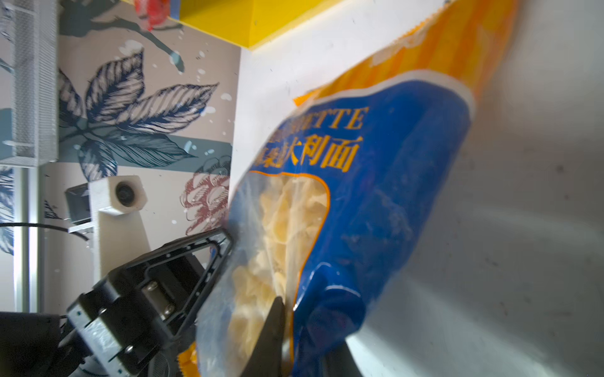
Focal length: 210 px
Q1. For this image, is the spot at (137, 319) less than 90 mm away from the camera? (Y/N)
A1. N

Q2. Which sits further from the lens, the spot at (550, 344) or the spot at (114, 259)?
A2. spot at (114, 259)

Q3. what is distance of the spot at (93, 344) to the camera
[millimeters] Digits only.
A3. 139

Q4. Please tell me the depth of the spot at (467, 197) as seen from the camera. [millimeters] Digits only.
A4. 110

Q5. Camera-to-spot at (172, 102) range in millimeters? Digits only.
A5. 516

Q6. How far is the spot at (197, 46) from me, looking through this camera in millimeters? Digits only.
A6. 520

